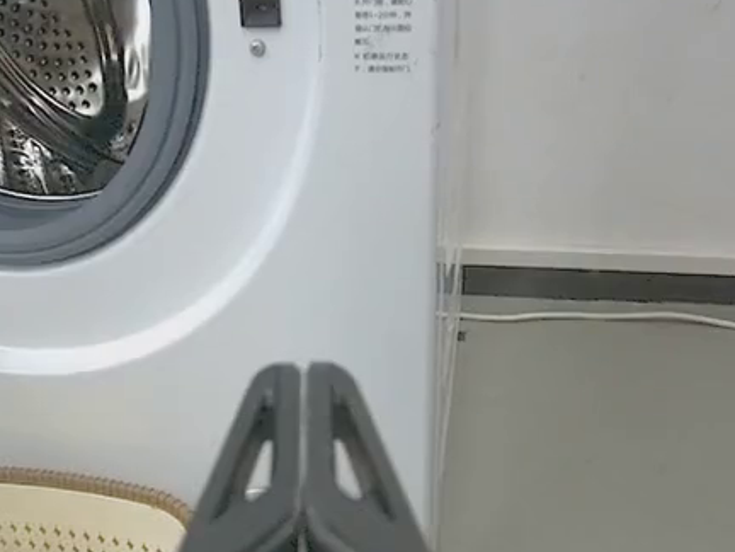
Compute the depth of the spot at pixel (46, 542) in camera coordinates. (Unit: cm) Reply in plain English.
The distance from the camera to the spot at pixel (46, 542) comes out to 62.4 cm.
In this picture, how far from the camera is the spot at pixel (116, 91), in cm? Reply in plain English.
In camera coordinates, the spot at pixel (116, 91) has a depth of 88.7 cm.
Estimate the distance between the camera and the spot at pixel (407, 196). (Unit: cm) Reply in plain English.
The distance from the camera to the spot at pixel (407, 196) comes out to 47.3 cm.
